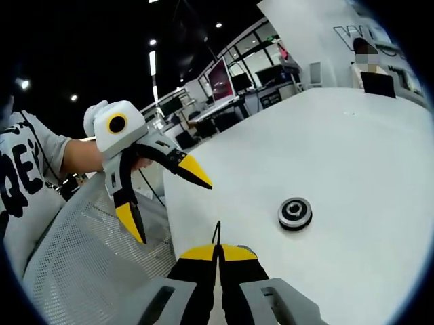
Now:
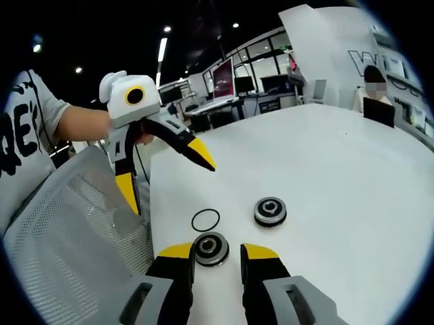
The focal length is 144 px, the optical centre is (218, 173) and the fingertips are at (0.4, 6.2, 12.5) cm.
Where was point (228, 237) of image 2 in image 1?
[254, 248]
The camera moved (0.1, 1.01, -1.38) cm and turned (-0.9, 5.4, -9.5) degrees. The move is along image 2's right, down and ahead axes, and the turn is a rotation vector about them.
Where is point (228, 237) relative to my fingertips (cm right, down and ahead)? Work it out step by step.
Match in image 1: (254, 248)
Lens distortion: too large to triangulate
Estimated depth ≈ 16.7 cm
Right of the camera ≈ 1.3 cm
Down from the camera ≈ 8.2 cm
From the fingertips = (right, down, depth) - fingertips = (1.3, 8.2, 16.7) - (0.4, 6.2, 12.5) = (0.9, 2.0, 4.2) cm
If I closed now, would that point be between the fingertips? no
